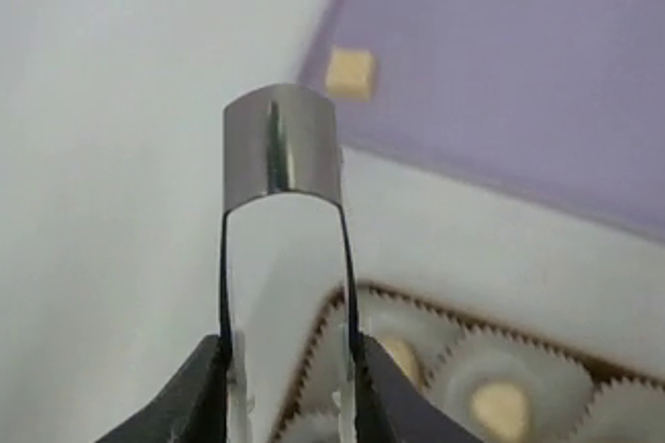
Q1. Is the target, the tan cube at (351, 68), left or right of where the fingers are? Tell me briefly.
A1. Right, that's it.

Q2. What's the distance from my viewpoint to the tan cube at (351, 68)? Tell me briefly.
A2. Close to 44.6 centimeters.

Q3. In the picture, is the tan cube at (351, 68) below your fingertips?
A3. No.

